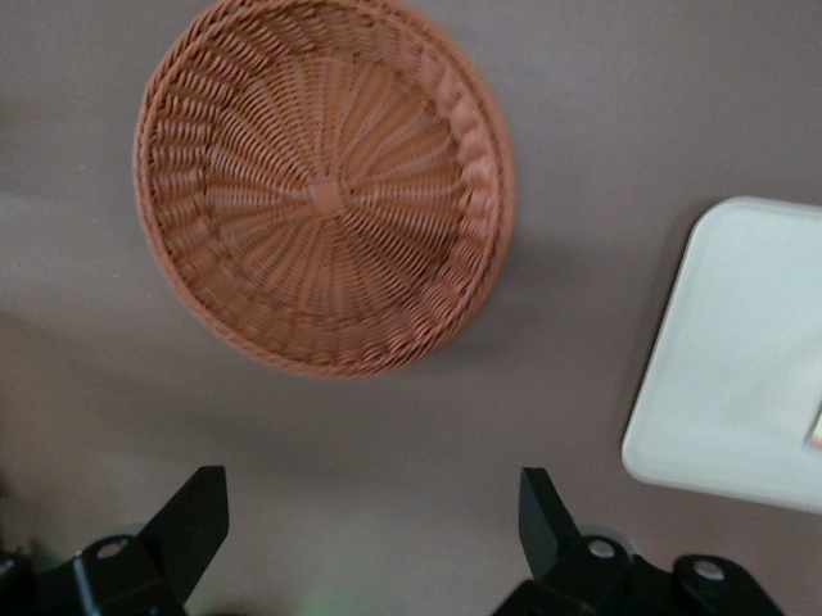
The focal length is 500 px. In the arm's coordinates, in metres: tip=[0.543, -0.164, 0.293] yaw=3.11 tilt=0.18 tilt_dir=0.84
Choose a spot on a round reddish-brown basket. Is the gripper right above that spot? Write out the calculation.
Round reddish-brown basket: pixel (324, 159)
Going straight down, the gripper lands at: (434, 282)
Offset right in the image: about -0.091 m
Offset up in the image: about 0.100 m
Image right, in the arm's axes = (cos(yaw), sin(yaw)) = (cos(3.11), sin(3.11)) = (-1.000, 0.032)
Image up, in the arm's axes = (-sin(yaw), cos(yaw)) = (-0.032, -1.000)
Move = offset right * image right + offset up * image up = -0.091 * (-1.000, 0.032) + 0.100 * (-0.032, -1.000) = (0.088, -0.103) m
Goal = tip + move = (0.543, -0.164) + (0.088, -0.103) = (0.631, -0.267) m
Length of the move = sqrt(0.088^2 + (-0.103)^2) = 0.135 m
Lined up (within 0.02 m)? 0.135 >= 0.02, so no
